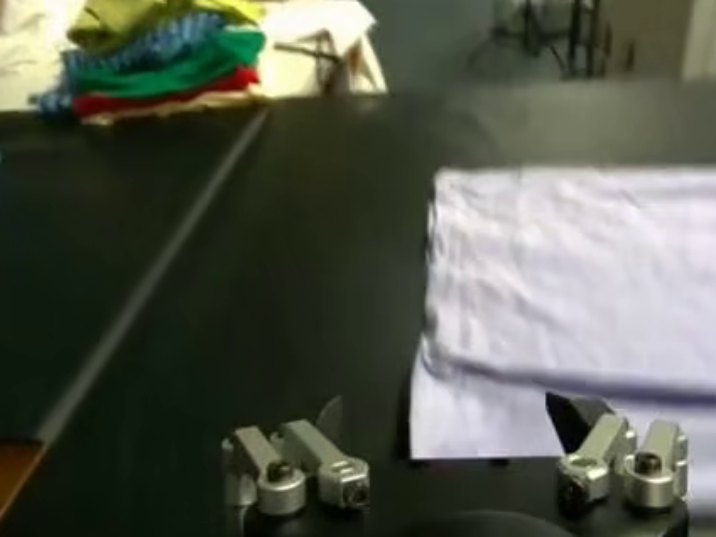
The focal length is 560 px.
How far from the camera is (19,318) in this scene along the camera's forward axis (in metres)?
0.417

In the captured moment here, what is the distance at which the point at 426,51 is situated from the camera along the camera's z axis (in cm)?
347.2

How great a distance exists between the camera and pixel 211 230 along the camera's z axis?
18.92 inches

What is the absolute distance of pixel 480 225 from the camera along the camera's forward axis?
0.428 m

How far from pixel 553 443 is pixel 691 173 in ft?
1.045

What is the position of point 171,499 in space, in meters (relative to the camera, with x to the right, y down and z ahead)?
(-0.090, 0.112, 0.280)

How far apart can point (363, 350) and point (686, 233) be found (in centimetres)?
25.4

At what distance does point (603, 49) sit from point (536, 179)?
1.627m

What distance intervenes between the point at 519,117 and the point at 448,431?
412 mm

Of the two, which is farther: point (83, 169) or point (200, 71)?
point (200, 71)

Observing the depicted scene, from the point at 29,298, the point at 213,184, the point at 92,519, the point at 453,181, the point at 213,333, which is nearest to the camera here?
the point at 92,519

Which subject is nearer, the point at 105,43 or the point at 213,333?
the point at 213,333

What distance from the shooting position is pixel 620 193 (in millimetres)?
439

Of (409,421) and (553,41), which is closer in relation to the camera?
(409,421)

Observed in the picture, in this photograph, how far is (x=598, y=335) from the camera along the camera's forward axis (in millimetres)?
316

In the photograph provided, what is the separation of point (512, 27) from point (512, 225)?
11.598 ft

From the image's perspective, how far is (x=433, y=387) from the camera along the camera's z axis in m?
0.308

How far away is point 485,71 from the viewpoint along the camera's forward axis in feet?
10.007

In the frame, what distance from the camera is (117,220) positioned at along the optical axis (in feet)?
1.686

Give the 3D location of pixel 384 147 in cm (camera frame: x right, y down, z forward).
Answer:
(2.8, -12.2, 56.5)

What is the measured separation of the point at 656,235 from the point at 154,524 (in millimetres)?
366

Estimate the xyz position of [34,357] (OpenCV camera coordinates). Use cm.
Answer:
(-20.6, 5.7, 38.1)

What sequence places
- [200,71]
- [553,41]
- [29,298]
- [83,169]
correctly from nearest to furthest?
1. [29,298]
2. [83,169]
3. [200,71]
4. [553,41]
